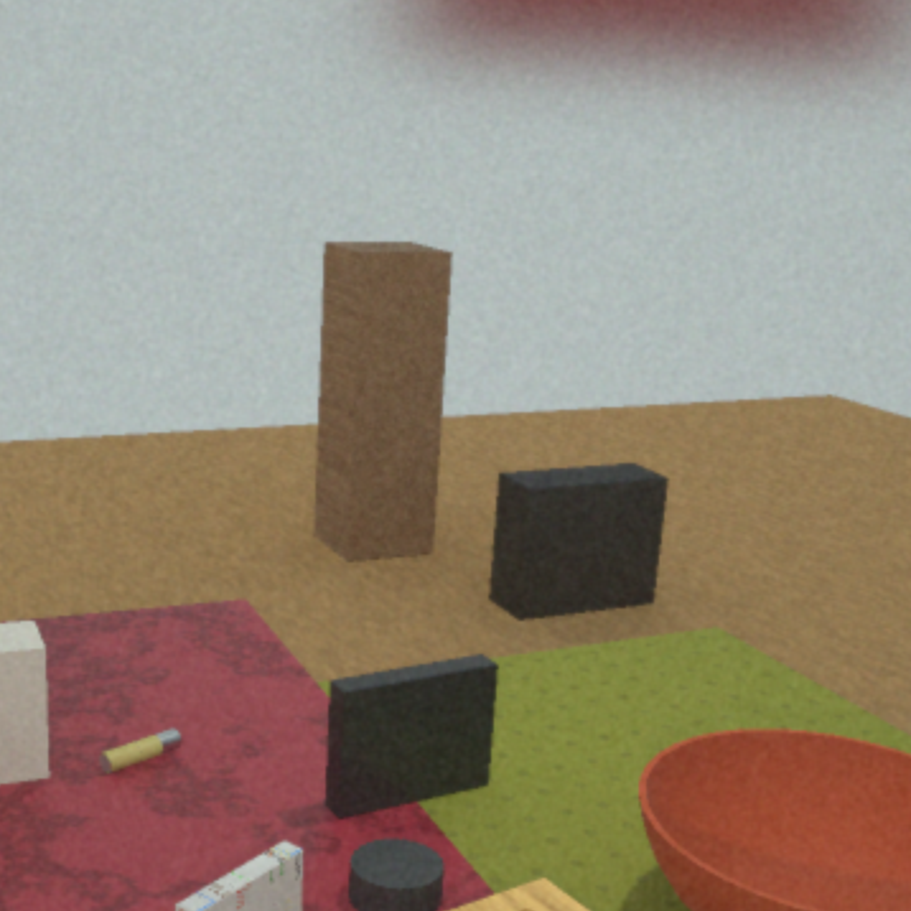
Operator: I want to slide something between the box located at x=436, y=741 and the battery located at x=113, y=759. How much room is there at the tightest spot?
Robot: 92 millimetres
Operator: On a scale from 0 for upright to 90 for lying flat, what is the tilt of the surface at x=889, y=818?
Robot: 33 degrees
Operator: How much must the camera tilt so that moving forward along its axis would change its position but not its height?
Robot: 14 degrees
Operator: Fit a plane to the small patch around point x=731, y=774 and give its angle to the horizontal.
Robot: 66 degrees
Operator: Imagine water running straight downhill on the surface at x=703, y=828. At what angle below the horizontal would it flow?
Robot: 50 degrees
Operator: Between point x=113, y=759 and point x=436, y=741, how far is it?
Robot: 161 millimetres
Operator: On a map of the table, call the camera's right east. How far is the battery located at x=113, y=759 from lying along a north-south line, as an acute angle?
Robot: 41 degrees
